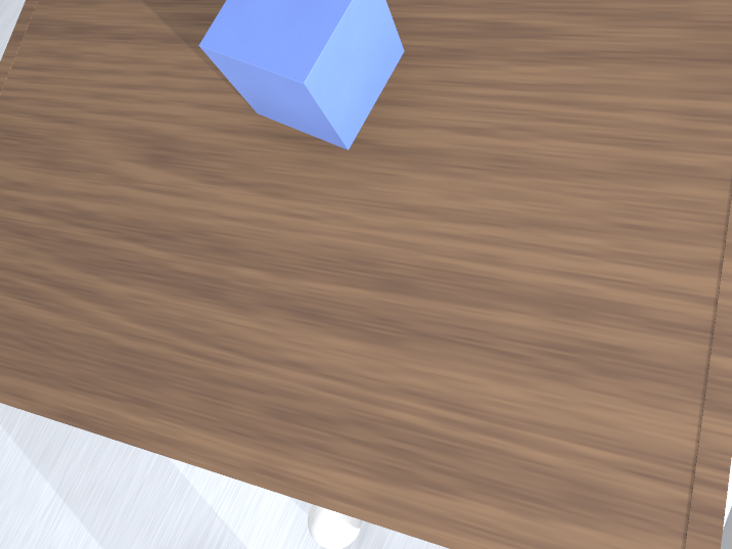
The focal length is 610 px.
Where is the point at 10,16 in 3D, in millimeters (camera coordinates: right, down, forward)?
(-468, -340, 800)

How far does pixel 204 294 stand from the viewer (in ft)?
0.91

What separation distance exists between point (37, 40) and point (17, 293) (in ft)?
0.51

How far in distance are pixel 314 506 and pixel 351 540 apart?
38 mm

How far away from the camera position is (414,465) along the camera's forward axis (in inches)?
9.07

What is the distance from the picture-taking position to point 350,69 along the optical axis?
250 millimetres

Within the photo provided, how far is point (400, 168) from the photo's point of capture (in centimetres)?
26.7

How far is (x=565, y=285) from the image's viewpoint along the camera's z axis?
0.23 meters

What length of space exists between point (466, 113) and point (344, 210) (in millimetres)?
68

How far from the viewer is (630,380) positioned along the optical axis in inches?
8.56

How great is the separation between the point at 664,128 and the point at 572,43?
0.06m

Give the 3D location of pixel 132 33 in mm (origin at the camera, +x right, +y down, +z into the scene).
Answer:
(-130, -134, 337)

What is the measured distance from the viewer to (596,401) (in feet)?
0.72

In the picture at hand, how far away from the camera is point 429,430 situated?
0.23 meters

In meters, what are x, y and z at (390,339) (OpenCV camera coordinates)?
(0.010, 0.027, 0.247)

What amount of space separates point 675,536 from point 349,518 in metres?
0.31

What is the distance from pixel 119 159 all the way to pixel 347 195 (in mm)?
130

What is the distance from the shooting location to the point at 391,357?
24.5cm
